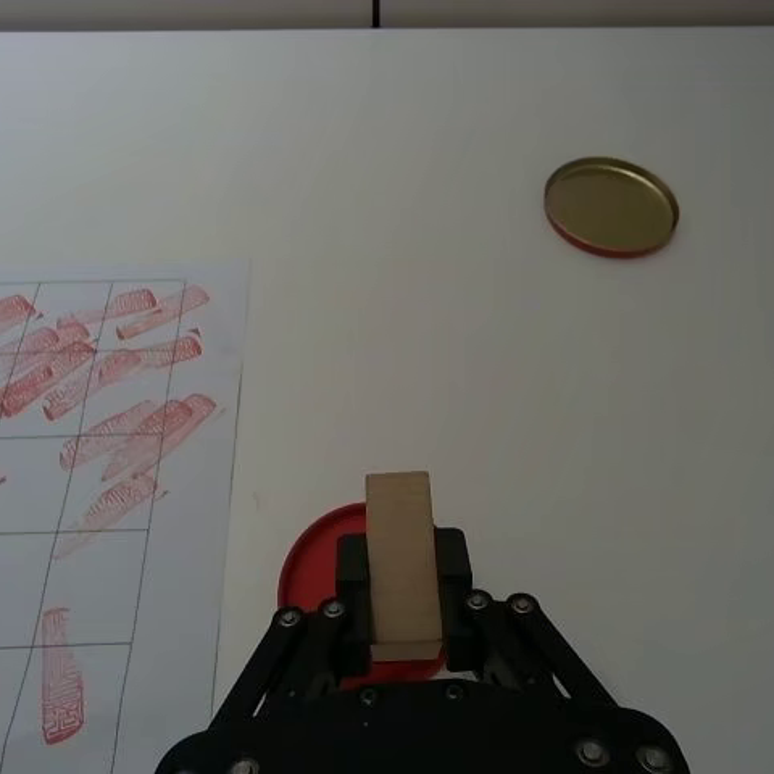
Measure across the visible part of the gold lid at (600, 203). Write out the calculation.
Real size ≈ 6.3 cm
Edges: (547, 186), (673, 228)
Size in the image = √((673 − 547)² + (228 − 186)²) = 133 px
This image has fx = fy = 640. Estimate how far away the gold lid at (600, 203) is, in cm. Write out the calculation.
Depth = focal length × real size / size in the image = 640 × 6.3 / 133 = 30.3 cm
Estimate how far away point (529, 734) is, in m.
0.104
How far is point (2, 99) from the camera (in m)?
0.336
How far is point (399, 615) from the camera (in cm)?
15.8
